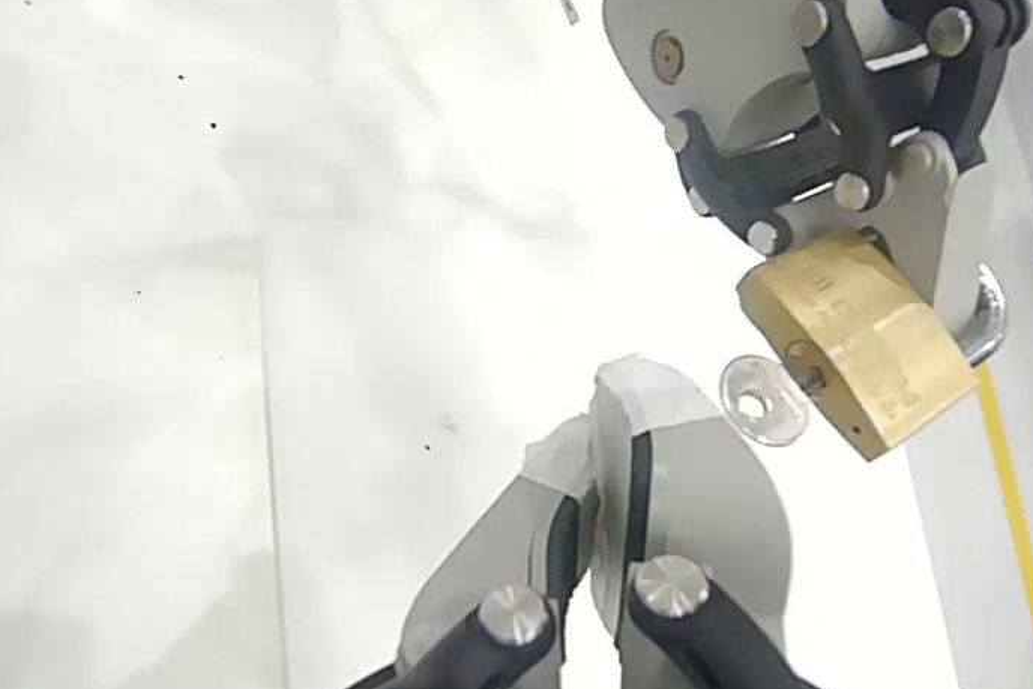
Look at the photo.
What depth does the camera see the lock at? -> Its depth is about 145 mm.
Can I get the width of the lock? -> roughly 47 mm
